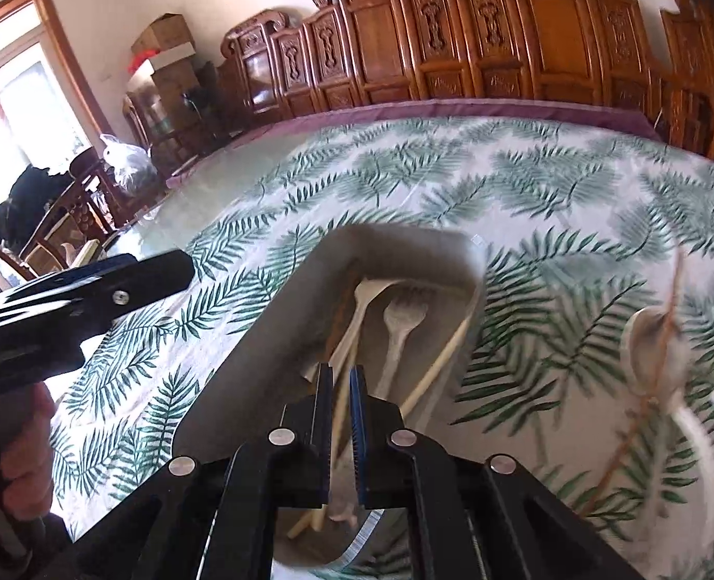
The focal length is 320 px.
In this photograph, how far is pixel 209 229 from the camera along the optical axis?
451mm

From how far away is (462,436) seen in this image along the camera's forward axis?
16.1 centimetres

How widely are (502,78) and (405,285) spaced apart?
106.9cm

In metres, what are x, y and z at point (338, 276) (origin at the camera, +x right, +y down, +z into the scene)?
(-0.014, -0.011, 0.251)

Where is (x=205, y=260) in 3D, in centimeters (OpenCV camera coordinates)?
(-19.7, -3.9, 38.3)

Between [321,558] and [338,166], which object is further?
[338,166]

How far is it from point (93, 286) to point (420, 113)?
1.046 meters

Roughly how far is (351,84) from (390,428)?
1418 millimetres

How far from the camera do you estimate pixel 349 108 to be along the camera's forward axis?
121.3 centimetres

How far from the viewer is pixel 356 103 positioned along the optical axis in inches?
47.68

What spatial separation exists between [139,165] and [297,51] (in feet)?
3.482

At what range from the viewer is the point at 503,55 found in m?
0.794

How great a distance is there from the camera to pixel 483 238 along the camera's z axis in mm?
268

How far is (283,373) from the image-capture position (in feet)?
0.708

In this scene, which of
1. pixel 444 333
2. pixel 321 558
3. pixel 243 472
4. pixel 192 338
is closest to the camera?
pixel 243 472

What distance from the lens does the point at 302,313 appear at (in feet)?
0.736

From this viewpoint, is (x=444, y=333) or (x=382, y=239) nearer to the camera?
(x=444, y=333)
